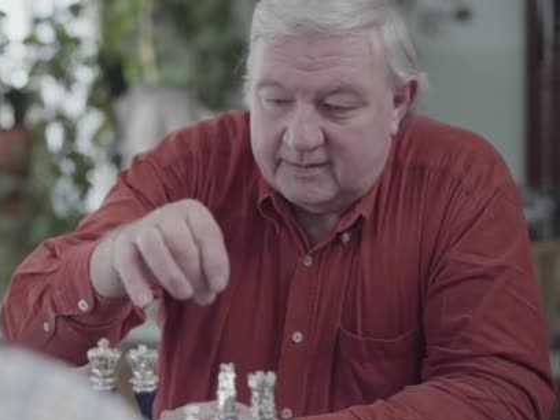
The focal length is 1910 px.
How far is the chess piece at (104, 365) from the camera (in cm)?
176.0
